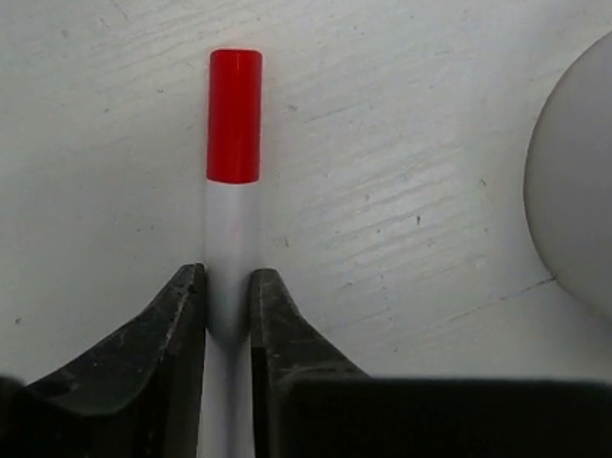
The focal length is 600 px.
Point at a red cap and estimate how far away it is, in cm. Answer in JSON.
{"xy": [234, 68], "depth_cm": 13.5}
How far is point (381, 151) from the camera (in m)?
0.15
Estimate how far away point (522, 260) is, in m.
0.16
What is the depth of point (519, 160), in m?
0.15
